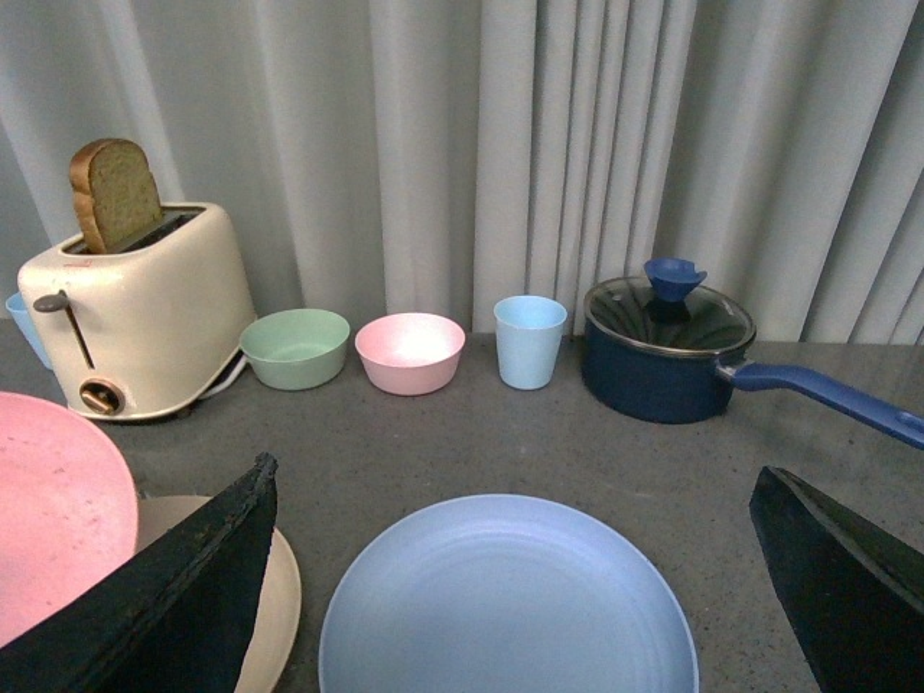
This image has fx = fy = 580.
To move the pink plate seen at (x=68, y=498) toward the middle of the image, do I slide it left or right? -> right
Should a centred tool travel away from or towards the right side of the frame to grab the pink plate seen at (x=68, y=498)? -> away from
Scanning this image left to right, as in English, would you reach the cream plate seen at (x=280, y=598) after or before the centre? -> before
